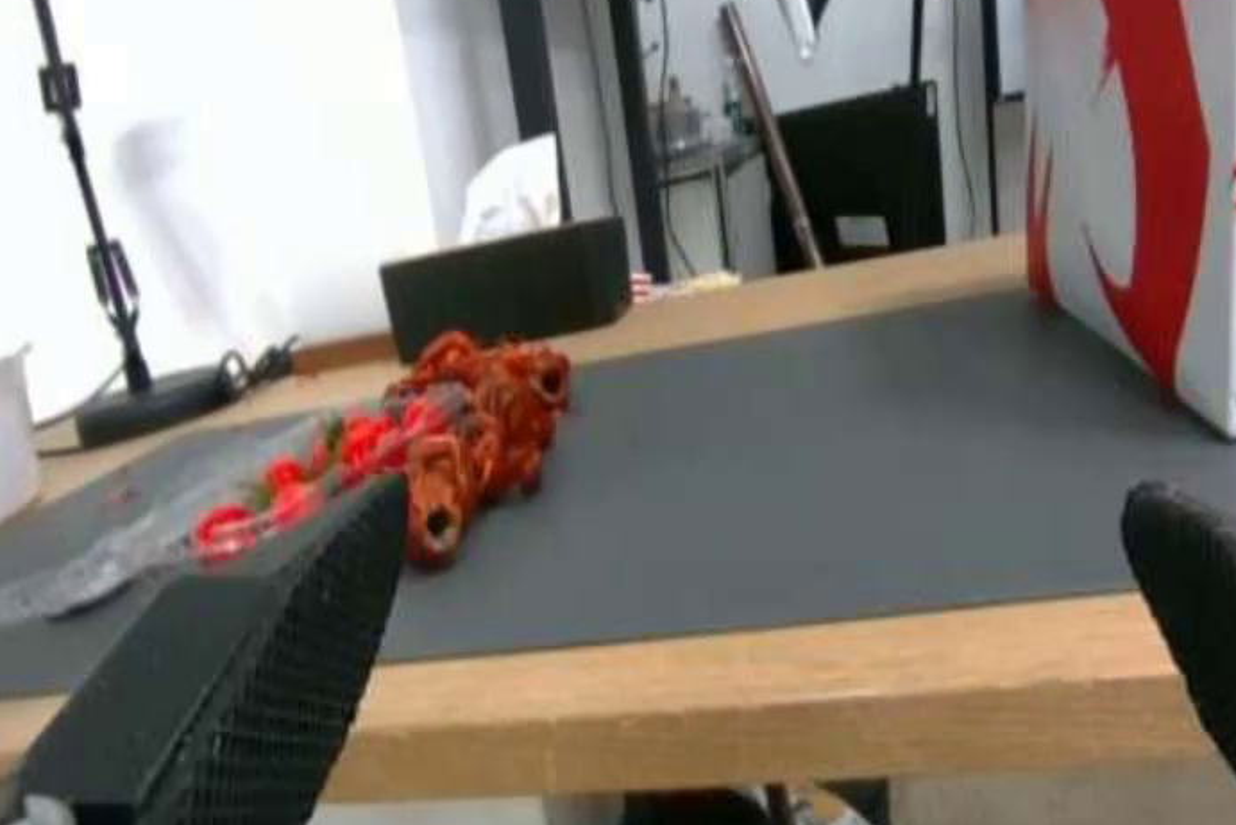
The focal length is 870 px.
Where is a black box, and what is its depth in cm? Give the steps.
Pixel: (562, 278)
Endpoints: (390, 315), (628, 265)
Size in the image = √((628 - 390)² + (315 - 265)²) = 243 px
Actual size ≈ 23.7 cm
Distance from the camera = focal length × actual size / size in the image = 870 × 23.7 / 243 = 84.9 cm
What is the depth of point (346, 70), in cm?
93.0
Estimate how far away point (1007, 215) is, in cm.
266.7
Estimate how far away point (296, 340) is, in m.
0.980
